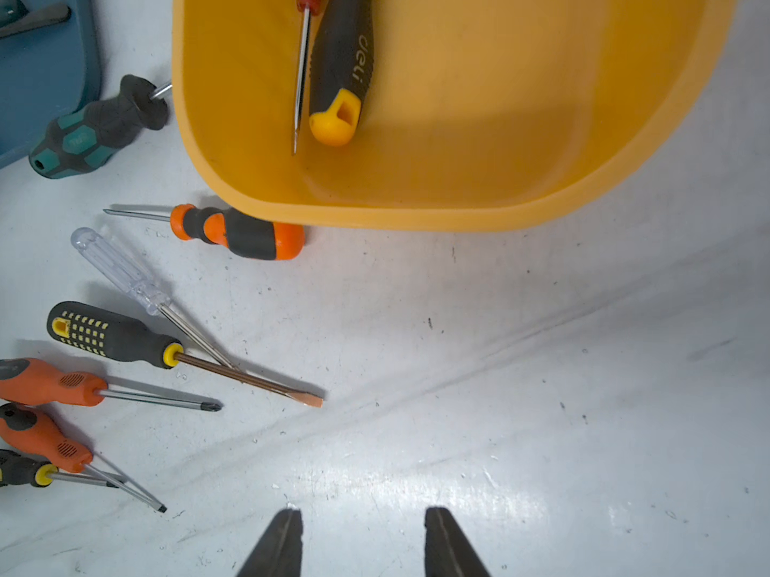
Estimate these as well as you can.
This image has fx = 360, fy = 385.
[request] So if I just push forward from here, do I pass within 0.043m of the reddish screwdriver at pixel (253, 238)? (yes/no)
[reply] no
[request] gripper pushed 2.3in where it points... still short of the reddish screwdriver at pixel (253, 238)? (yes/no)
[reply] yes
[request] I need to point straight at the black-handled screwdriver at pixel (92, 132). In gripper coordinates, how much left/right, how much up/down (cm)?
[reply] left: 15.9cm; up: 8.6cm
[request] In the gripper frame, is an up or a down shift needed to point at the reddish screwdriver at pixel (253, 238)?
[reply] up
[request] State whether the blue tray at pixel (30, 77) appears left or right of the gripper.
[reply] left
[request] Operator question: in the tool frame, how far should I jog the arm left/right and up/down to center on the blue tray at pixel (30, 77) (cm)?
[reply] left: 24.0cm; up: 12.0cm
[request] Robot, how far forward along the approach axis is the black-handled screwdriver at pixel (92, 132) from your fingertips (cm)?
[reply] 17.0cm
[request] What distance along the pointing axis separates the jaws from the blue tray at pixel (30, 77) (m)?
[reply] 0.240m
